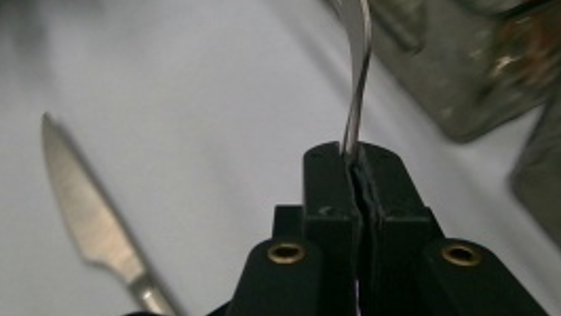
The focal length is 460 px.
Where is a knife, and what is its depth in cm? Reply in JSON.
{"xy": [95, 224], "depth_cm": 21.4}
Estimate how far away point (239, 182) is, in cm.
21.8
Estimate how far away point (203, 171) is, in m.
0.225
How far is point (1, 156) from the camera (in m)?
0.247
